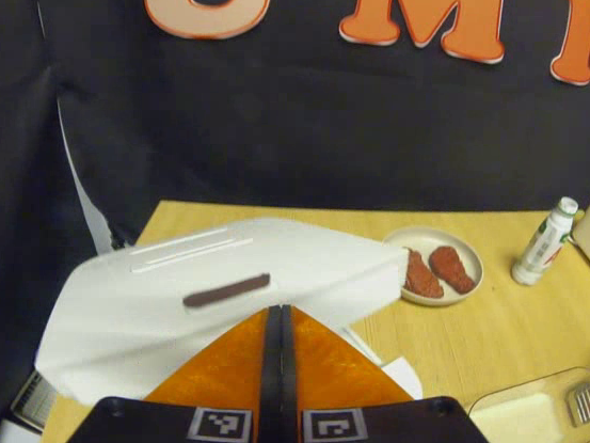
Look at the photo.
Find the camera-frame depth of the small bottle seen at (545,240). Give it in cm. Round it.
roughly 48 cm

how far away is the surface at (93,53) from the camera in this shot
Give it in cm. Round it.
roughly 59 cm

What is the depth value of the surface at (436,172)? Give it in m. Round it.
roughly 0.76 m

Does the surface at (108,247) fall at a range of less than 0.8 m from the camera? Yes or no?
no

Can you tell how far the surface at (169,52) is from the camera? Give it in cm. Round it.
roughly 60 cm

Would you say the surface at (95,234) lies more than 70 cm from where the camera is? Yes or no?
yes

